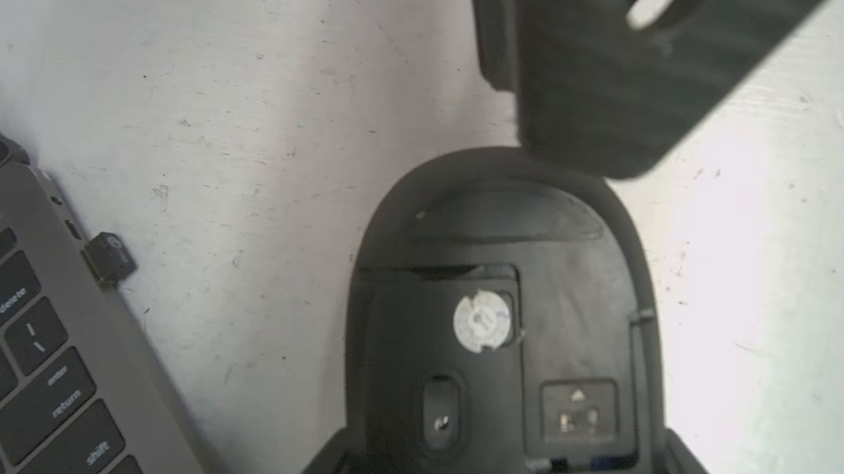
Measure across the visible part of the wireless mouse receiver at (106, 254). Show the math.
Real span ≈ 1.6 cm
Endpoints: (96, 235), (122, 282)
Span in the image = √((122 − 96)² + (282 − 235)²) = 54 px
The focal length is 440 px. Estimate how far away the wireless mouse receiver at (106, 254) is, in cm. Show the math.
Depth = focal length × real span ÷ span in the image = 440 × 1.6 ÷ 54 = 13.0 cm
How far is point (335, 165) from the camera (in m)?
0.146
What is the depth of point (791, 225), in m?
0.129
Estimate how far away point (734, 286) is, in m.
0.127
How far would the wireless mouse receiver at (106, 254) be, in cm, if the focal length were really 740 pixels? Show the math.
Depth = focal length × real span ÷ span in the image = 740 × 1.6 ÷ 54 = 21.9 cm
